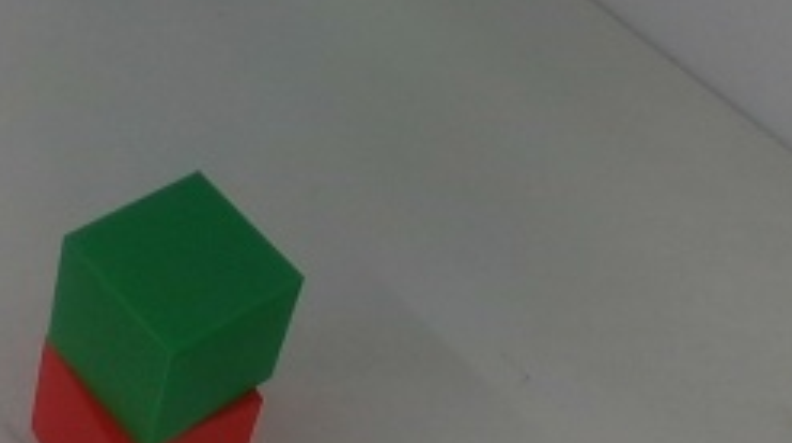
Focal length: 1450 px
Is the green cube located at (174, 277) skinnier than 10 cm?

Yes.

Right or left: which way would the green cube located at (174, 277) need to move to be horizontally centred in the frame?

Right.

